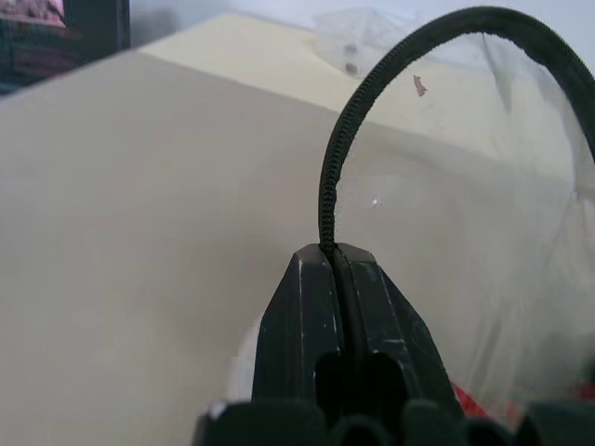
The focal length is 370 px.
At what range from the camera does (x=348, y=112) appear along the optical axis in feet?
0.267

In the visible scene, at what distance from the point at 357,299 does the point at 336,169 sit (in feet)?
0.109

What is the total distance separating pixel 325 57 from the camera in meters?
0.506

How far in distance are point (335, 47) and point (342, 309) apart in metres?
0.504

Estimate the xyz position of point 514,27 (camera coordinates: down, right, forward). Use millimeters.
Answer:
(-44, 48, 80)

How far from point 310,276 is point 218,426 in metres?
0.031

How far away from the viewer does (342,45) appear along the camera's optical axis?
50.0 centimetres

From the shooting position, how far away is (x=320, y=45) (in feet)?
1.665

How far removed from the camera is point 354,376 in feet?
0.200

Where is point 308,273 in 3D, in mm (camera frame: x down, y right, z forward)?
(10, 2, 73)

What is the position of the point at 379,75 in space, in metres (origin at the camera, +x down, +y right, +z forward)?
(-0.032, 0.018, 0.079)

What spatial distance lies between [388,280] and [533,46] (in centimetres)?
6.5

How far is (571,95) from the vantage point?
0.088 metres

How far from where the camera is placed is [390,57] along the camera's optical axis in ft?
0.258

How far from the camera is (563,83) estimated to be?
0.088m

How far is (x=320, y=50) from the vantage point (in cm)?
50.4

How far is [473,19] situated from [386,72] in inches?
0.87

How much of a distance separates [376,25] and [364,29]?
0.017 m
